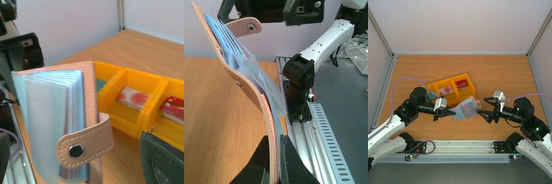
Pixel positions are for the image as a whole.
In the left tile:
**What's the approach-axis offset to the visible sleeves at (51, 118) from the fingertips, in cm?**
3.8 cm.

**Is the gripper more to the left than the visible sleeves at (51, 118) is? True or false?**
False.

